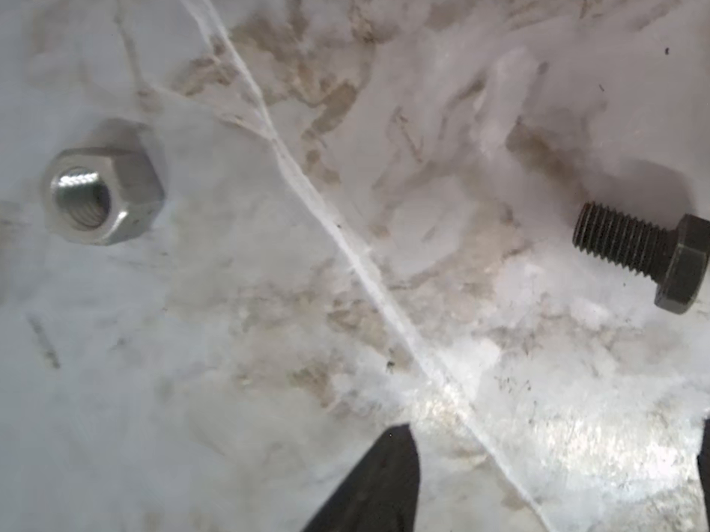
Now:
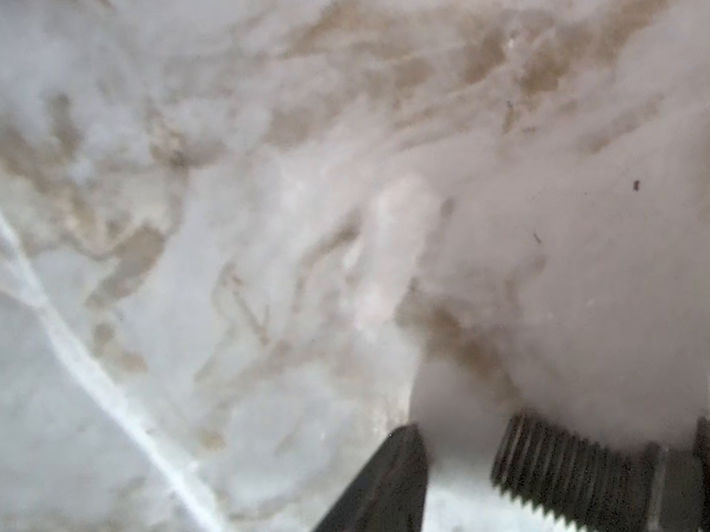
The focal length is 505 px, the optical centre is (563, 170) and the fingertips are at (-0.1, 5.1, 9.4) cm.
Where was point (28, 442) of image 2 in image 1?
[257, 234]
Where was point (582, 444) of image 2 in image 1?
[632, 220]
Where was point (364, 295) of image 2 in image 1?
[486, 128]
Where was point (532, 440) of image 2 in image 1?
[601, 215]
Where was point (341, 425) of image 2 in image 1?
[468, 220]
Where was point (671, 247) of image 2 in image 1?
[690, 93]
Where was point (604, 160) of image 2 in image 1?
[645, 35]
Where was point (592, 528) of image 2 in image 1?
[639, 269]
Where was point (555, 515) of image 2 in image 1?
[615, 263]
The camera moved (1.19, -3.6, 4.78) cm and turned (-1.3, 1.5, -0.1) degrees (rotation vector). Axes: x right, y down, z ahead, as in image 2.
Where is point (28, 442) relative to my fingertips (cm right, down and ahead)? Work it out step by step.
Match in image 1: (257, 234)
Lens distortion: small
With the camera's turn undone = (257, 234) rotated by (1.3, -1.5, 0.1) degrees = (239, 223)
Parallax in y = 223 - 442 = -219 px
Pixels from centre = 223 - 170 = 53 px
Depth = (focal length × move down - pixels from centre × move ahead) / parallax = (505 × (-3.6) - 53 × 4.78) / (-219) = (-1818 - 253.34) / (-219) = -2071.34 / (-219) = 9.5 cm
Right of the camera ≈ -10.2 cm
Down from the camera ≈ 4.8 cm
Offset = (right, down, depth) - fingertips = (-10.2, 4.8, 9.5) - (-0.1, 5.1, 9.4) = (-10.1, -0.3, 0.1) cm
Between the fingers? no
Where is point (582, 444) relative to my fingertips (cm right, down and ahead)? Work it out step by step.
Match in image 1: (632, 220)
Lens distortion: small
With the camera's turn undone = (632, 220) rotated by (1.3, -1.5, 0.1) degrees = (618, 208)
Parallax in y = 208 - 444 = -236 px
Pixels from centre = 208 - 170 = 38 px
Depth = (focal length × move down - pixels from centre × move ahead) / parallax = (505 × (-3.6) - 38 × 4.78) / (-236) = (-1818 - 181.64) / (-236) = -1999.64 / (-236) = 8.5 cm
Right of the camera ≈ 0.3 cm
Down from the camera ≈ 4.3 cm
Offset = (right, down, depth) - fingertips = (0.3, 4.3, 8.5) - (-0.1, 5.1, 9.4) = (0.4, -0.8, -0.9) cm
Between the fingers? maybe
